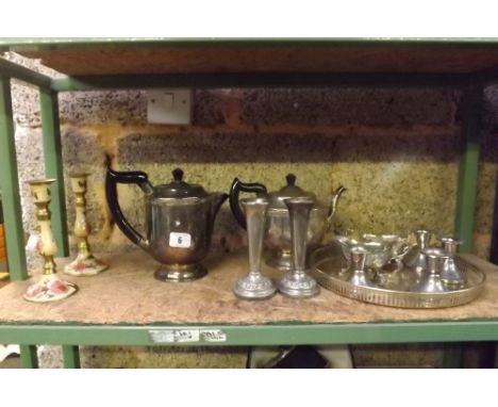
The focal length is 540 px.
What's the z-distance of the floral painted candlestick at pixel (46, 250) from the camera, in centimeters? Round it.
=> It's 86 centimeters away.
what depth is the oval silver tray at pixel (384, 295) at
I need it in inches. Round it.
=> The oval silver tray at pixel (384, 295) sits about 33 inches away.
